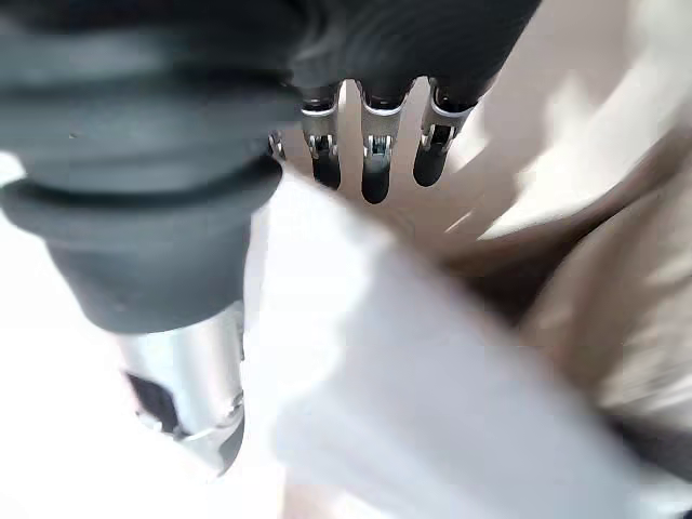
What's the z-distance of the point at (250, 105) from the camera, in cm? 6.3 cm
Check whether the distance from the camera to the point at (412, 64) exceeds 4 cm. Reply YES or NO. YES
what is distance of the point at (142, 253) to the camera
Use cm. 6.1 cm
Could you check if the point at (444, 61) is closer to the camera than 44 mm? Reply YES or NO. NO
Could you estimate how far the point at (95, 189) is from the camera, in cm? 5.5 cm
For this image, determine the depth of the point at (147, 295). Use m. 0.067 m
